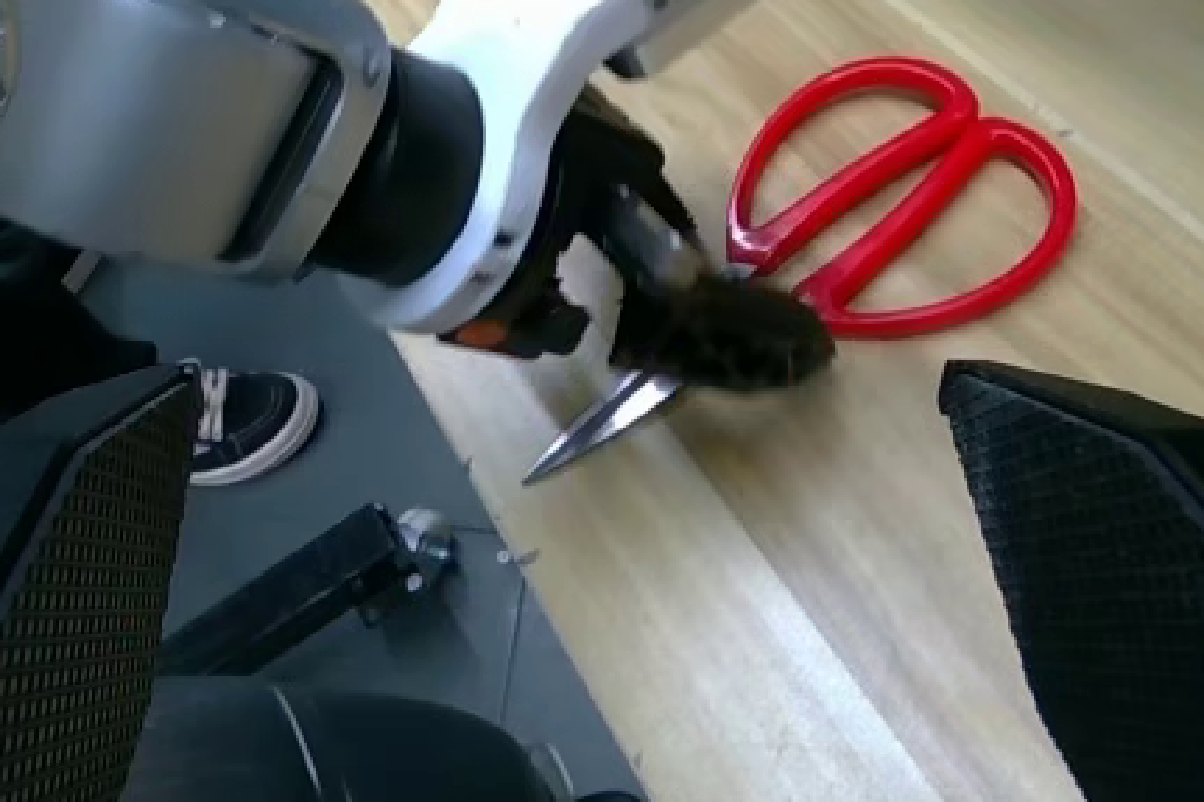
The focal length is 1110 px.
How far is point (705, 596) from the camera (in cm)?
27.7
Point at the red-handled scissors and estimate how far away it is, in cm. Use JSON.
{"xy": [956, 135], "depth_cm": 31.3}
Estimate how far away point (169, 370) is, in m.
0.099
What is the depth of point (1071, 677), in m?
0.083
